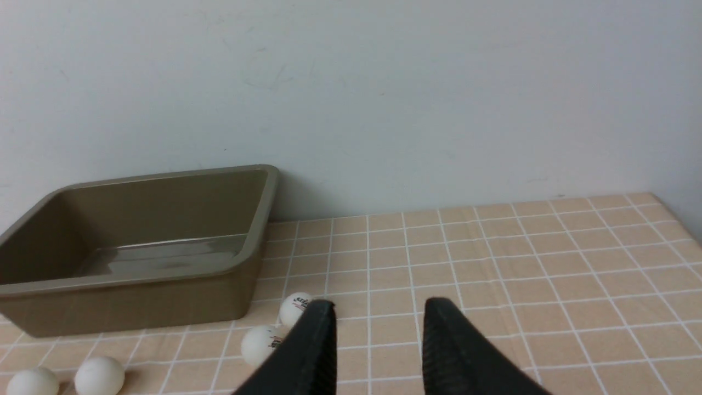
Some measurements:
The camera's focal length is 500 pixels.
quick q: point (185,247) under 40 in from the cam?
Yes.

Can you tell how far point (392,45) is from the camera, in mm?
Around 571 mm.

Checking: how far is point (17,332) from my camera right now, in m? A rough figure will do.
0.56 m, roughly.

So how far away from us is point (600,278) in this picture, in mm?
518 mm or so.

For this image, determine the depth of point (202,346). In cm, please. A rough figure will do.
It's about 50 cm away.

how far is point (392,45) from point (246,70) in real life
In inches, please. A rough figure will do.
I get 7 in.

